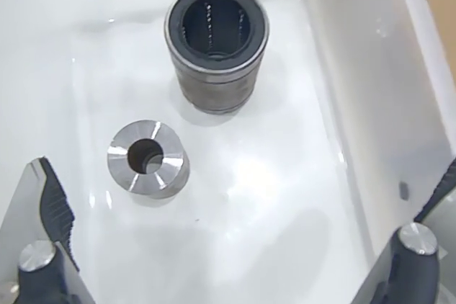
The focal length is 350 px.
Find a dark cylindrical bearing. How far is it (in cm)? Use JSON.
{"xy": [217, 27], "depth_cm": 18.6}
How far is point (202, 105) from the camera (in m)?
0.213
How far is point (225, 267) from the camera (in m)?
0.209
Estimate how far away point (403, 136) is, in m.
0.164
